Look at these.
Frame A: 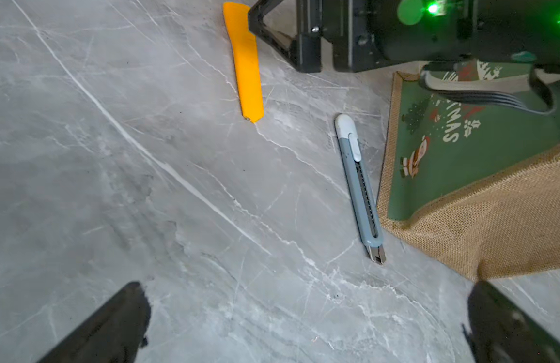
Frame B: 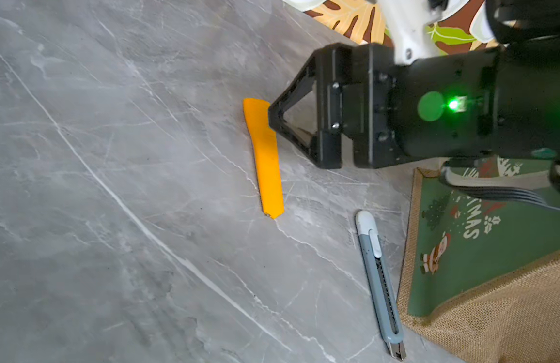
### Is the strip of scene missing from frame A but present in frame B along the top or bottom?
Top.

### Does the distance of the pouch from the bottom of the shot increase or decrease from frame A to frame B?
Decrease.

